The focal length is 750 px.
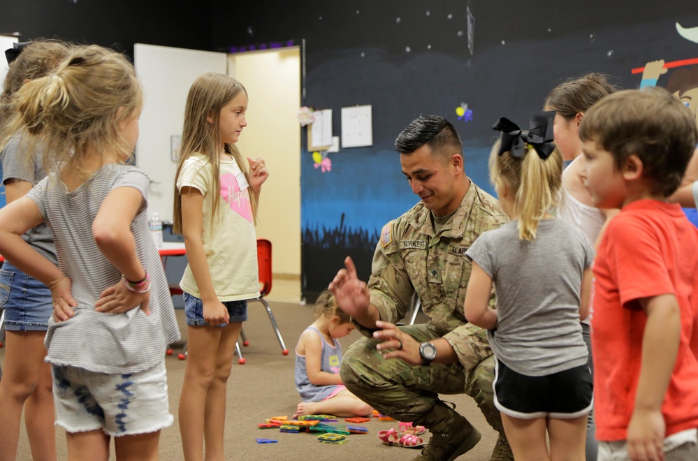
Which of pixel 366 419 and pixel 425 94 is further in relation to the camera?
pixel 425 94

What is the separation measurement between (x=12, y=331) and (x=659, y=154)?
5.69 feet

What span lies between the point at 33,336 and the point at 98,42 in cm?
548

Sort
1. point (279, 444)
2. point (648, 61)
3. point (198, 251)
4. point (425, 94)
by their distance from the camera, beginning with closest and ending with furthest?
point (198, 251), point (279, 444), point (648, 61), point (425, 94)

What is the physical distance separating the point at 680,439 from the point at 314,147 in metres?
6.07

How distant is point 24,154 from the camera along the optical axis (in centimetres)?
196

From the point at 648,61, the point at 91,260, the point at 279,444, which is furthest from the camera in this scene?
the point at 648,61

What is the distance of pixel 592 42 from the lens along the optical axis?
5.73 metres

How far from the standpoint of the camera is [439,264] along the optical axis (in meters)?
2.46

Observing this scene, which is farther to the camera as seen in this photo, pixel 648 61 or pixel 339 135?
pixel 339 135

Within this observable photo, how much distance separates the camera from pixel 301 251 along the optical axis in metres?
7.28

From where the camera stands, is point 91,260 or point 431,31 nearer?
point 91,260

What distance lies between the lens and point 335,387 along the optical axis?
3439 millimetres

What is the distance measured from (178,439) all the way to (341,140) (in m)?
4.35

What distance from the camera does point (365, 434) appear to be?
10.3 ft

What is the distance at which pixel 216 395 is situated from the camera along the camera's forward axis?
241 centimetres

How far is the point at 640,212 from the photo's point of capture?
127 cm

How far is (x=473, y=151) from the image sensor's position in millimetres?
6266

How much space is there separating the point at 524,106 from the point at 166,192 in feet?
11.2

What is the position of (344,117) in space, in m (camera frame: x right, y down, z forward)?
(-0.04, -1.05, 6.91)

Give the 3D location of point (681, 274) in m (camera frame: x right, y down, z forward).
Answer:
(0.58, 0.08, 1.29)

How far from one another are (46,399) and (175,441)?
852 mm

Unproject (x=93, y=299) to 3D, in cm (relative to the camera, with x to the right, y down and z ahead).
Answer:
(-57, 16, 166)
